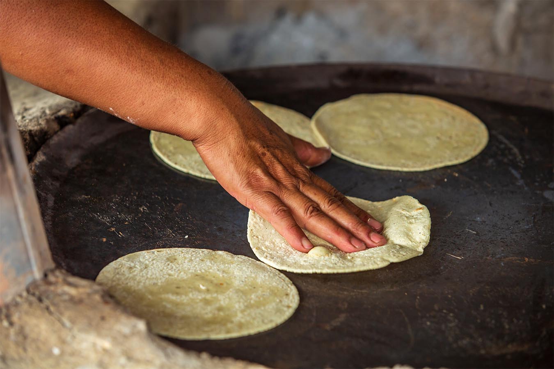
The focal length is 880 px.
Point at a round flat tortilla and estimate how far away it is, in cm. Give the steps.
Position in the image: (201, 293)
Opposite edges: (96, 280), (297, 305)
Apparent size = sqrt((297 - 96)^2 + (305 - 280)^2) = 203 px
True size ≈ 15.8 cm
Depth = focal length * true size / apparent size = 880 * 15.8 / 203 = 68.5 cm
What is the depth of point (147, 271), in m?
0.706
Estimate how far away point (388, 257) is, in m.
0.734
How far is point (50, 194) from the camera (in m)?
0.808
